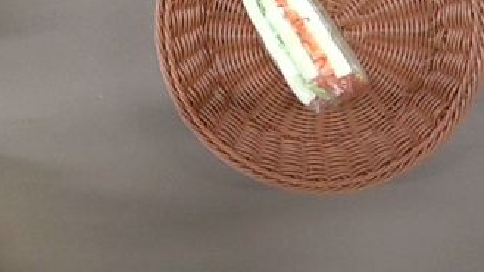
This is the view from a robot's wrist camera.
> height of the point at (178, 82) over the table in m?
Its height is 0.057 metres.
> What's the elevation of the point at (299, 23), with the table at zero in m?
It's 0.092 metres up.
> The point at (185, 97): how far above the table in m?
It's 0.056 metres up.
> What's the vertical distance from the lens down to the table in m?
The camera is at 0.563 metres.
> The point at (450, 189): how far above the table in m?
It's 0.000 metres up.
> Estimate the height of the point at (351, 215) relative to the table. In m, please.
Its height is 0.000 metres.
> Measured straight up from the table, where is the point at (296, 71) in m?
Its height is 0.115 metres.
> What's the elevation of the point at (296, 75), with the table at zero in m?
It's 0.117 metres up.
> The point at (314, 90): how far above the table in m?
It's 0.130 metres up.
